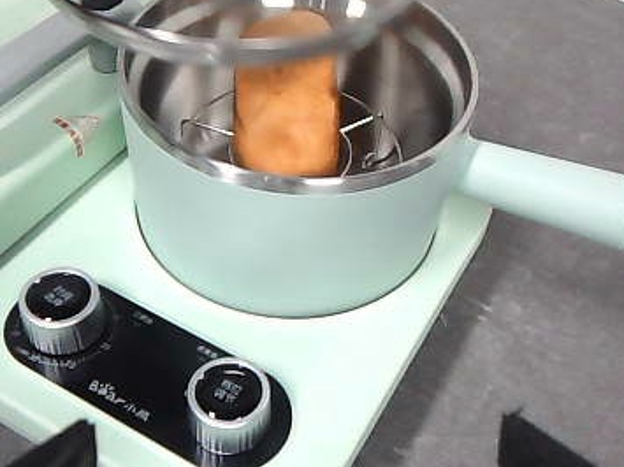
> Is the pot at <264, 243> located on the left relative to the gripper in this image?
yep
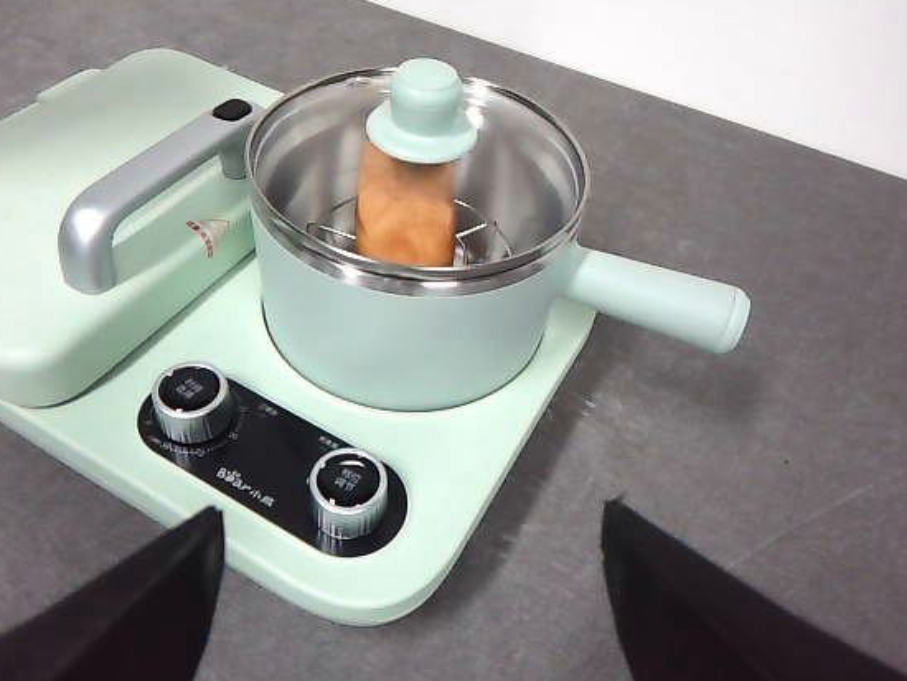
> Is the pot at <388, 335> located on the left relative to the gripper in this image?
yep
